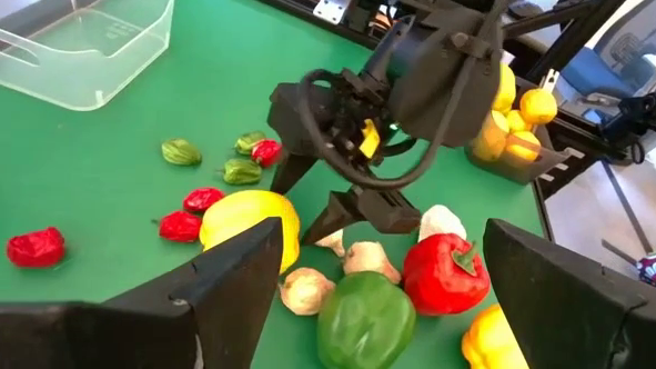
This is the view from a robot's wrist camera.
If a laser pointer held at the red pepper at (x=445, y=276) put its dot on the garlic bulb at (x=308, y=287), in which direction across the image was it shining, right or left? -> Left
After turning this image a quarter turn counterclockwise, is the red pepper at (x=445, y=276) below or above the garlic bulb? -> Above
